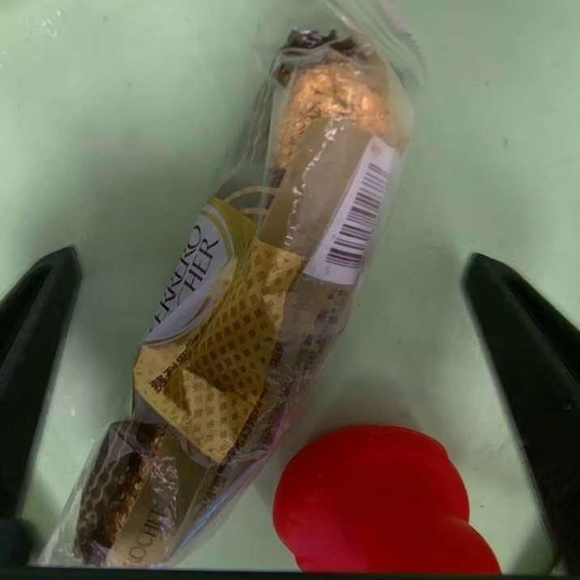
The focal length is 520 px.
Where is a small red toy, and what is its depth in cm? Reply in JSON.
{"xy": [372, 494], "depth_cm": 11.6}
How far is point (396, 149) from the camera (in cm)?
9.0
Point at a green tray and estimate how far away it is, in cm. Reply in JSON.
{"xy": [11, 127], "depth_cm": 11.9}
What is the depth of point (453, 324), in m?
0.136
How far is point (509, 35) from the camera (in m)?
0.121
